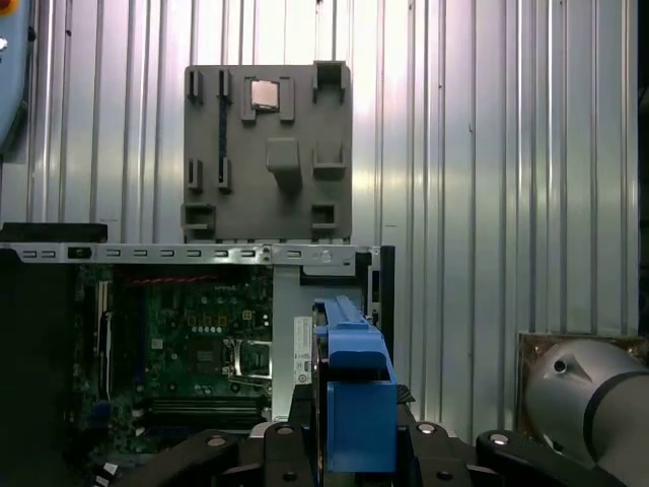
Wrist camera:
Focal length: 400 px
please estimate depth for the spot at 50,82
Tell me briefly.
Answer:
Measured from the camera, the spot at 50,82 is 50.8 centimetres away.
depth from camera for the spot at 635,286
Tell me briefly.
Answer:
The spot at 635,286 sits 51.5 centimetres from the camera.
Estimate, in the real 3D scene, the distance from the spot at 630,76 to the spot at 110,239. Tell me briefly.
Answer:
From the spot at 630,76 to the spot at 110,239 it is 70.6 centimetres.
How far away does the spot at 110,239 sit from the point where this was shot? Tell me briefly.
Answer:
The spot at 110,239 is at a depth of 50.1 centimetres.
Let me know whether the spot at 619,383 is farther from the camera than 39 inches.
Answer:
no
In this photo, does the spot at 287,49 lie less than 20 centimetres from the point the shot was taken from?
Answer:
no
